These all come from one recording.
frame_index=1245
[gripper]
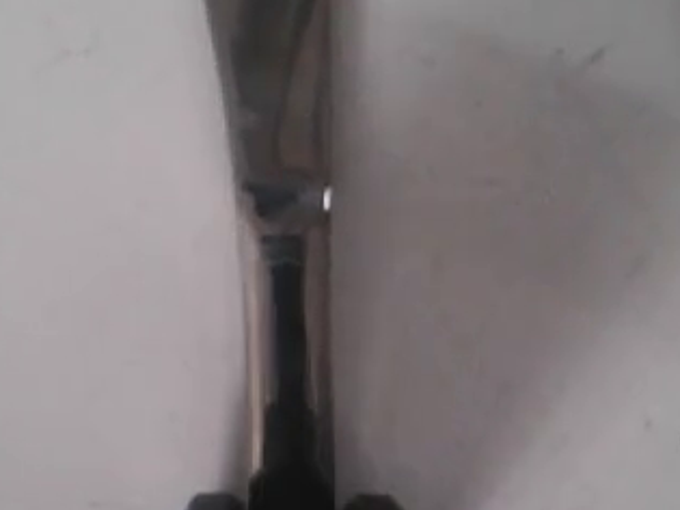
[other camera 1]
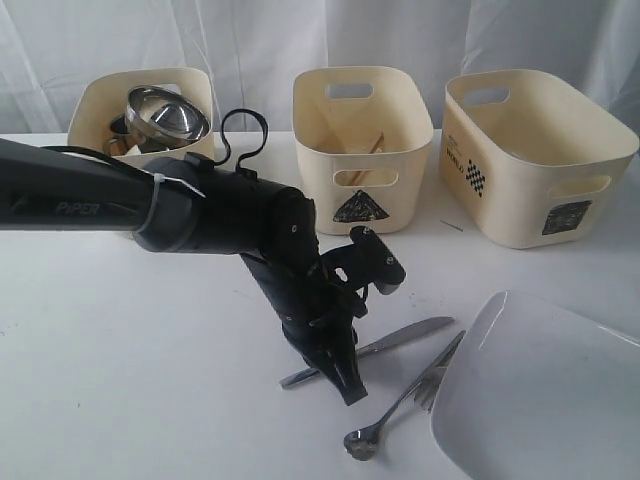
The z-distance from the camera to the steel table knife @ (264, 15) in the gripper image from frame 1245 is 11.9 cm.
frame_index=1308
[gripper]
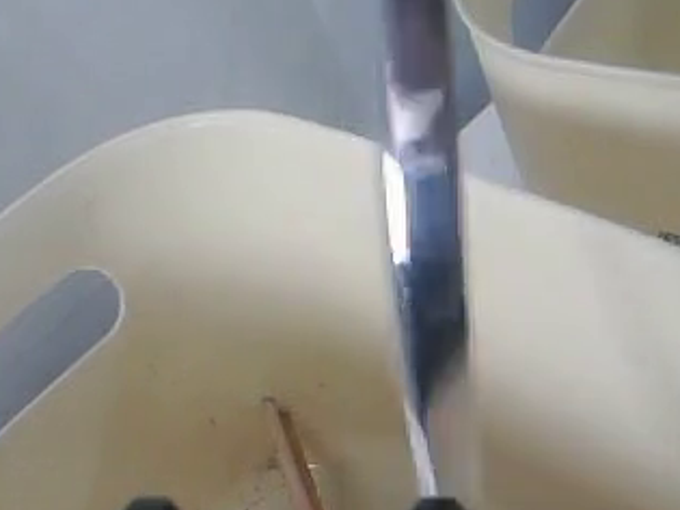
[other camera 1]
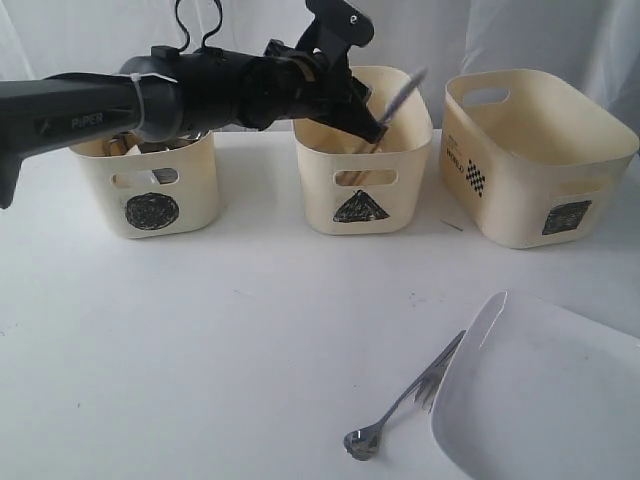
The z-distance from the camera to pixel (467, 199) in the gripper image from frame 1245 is 12.3 cm.
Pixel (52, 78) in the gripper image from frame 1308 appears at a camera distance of 38.4 cm.
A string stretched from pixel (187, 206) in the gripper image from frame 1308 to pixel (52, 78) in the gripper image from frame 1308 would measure 11.4 cm.
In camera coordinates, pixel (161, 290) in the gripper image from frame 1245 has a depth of 12.1 cm.
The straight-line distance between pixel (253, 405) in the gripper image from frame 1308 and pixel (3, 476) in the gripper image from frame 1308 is 9.0 cm.
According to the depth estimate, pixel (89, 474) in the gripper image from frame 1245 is 12.1 cm from the camera.
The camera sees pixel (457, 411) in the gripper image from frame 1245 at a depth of 12.3 cm.
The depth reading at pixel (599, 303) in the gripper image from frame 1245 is 12.4 cm.
